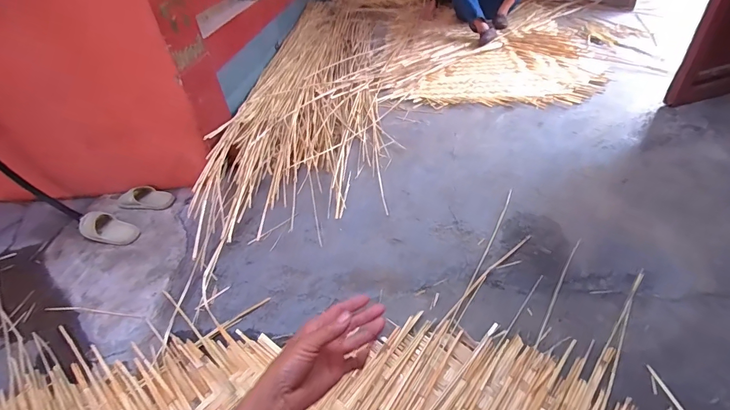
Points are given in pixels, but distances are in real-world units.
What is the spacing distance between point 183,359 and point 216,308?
16.9 centimetres

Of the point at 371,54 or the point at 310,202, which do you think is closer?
the point at 310,202

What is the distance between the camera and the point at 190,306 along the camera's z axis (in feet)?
3.779

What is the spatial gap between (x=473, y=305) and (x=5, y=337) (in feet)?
4.582

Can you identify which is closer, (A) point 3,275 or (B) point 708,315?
(B) point 708,315

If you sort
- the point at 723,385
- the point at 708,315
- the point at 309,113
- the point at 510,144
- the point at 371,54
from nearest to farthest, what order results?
the point at 723,385
the point at 708,315
the point at 510,144
the point at 309,113
the point at 371,54

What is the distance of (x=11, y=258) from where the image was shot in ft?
4.569

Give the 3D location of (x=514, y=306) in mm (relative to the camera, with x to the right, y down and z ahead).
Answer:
(427, 290, 1051)

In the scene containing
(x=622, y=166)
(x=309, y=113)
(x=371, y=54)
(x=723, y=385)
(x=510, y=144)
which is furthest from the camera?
(x=371, y=54)

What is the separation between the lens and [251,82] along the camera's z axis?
190.9cm

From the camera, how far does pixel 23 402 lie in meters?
0.966

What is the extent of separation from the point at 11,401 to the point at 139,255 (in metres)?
0.505

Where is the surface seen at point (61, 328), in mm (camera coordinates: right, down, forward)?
(-951, 387, 1149)

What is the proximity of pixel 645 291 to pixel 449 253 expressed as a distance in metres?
0.567

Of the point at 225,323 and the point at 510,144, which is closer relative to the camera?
the point at 225,323

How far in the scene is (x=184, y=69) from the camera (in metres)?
1.257

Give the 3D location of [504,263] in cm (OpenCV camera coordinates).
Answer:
(42.9, 18.1, 112.6)

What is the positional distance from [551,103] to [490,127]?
0.372 metres

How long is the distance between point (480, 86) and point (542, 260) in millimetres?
1113

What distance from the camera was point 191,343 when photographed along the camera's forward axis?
1.064 meters

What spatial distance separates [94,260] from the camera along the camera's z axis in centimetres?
131.5

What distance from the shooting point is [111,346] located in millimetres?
1084

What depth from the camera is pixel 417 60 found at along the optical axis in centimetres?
221.8
